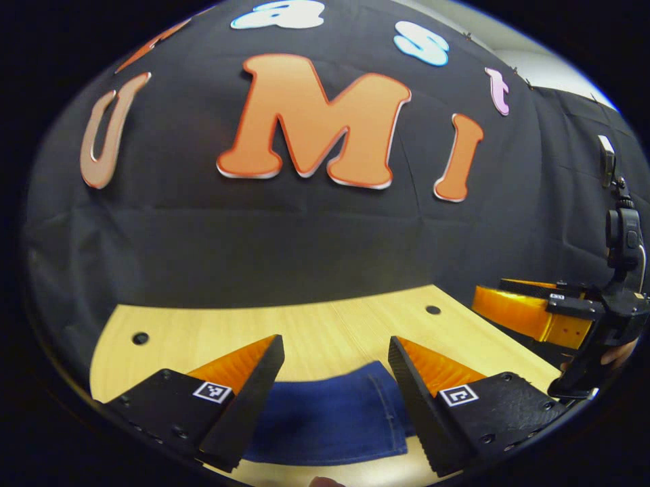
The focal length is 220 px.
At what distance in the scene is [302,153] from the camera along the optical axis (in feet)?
1.308

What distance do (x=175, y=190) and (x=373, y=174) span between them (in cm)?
43.8

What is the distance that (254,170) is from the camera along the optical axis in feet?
1.285

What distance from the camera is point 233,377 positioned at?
8.3 cm

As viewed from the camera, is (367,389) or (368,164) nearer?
(367,389)

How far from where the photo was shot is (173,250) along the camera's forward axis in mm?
421

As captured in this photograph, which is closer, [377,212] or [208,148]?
[208,148]

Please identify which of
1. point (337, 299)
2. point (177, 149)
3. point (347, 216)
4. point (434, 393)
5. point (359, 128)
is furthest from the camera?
point (337, 299)

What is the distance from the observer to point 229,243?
0.463 meters

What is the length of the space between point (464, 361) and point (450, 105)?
81.1 cm

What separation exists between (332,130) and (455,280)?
2.892 feet

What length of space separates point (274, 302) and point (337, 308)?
8.04 inches

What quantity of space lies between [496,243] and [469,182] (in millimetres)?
394

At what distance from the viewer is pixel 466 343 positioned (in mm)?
486

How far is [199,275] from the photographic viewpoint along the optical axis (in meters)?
0.476

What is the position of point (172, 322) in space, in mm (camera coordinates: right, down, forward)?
(-446, 251, 475)

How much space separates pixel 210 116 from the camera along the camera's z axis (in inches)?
12.02

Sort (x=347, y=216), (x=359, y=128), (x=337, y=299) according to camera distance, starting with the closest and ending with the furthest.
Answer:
(x=359, y=128) → (x=347, y=216) → (x=337, y=299)

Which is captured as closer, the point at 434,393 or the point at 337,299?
the point at 434,393

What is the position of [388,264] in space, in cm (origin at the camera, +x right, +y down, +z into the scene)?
(19.9, 7.3, 65.7)

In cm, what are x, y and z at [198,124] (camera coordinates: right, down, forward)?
(-25.0, -26.2, 30.5)

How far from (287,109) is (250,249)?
0.357 metres

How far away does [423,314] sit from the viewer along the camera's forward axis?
0.643 metres
